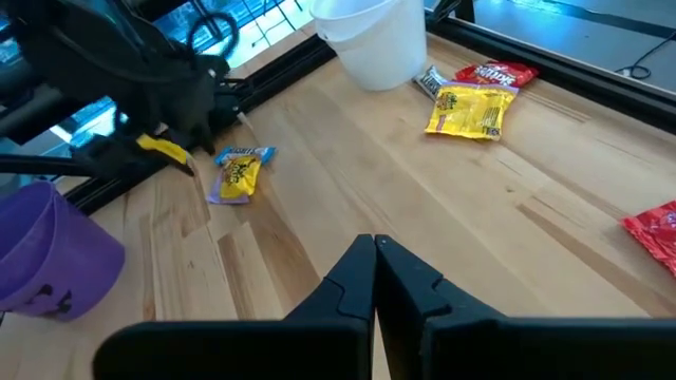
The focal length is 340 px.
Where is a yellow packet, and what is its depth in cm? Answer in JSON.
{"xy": [470, 106], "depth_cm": 37.2}
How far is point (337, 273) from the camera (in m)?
0.08
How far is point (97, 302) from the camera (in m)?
0.41
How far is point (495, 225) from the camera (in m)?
0.29
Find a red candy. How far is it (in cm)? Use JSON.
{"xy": [512, 74], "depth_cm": 37.8}
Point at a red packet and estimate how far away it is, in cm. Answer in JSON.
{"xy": [651, 226], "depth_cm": 24.5}
